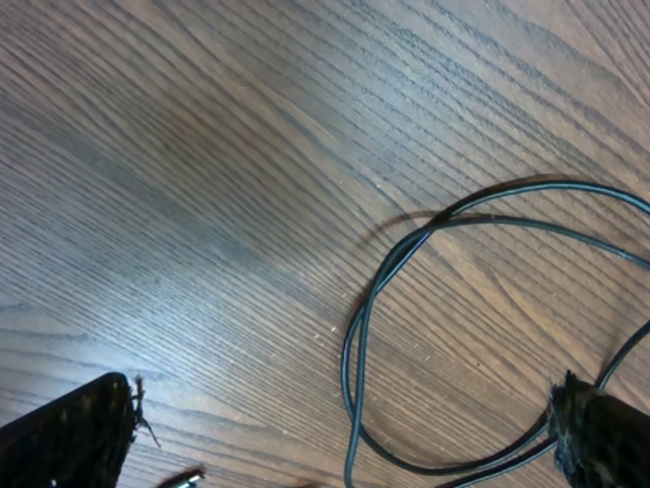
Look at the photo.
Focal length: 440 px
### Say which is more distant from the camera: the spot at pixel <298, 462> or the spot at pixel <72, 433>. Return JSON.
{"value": "spot at pixel <298, 462>"}

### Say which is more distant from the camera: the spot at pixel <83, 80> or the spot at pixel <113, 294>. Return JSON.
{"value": "spot at pixel <113, 294>"}

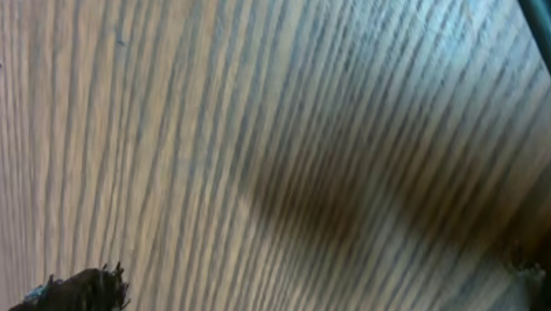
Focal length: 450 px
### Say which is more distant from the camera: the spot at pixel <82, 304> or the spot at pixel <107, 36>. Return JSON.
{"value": "spot at pixel <107, 36>"}

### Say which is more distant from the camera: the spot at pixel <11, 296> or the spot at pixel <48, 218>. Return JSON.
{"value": "spot at pixel <11, 296>"}

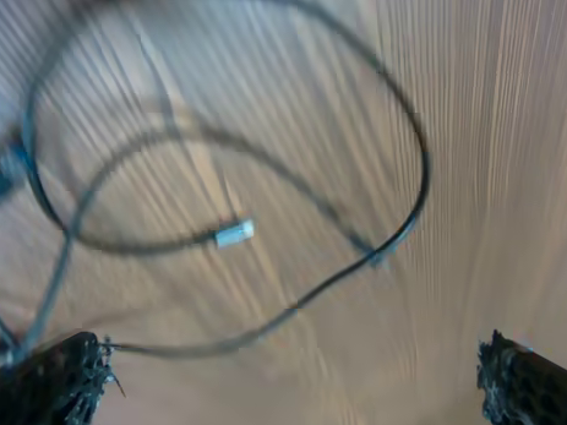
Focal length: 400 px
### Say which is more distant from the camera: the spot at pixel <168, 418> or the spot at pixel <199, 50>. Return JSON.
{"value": "spot at pixel <168, 418>"}

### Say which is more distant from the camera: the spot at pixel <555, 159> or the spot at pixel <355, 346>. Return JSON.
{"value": "spot at pixel <355, 346>"}

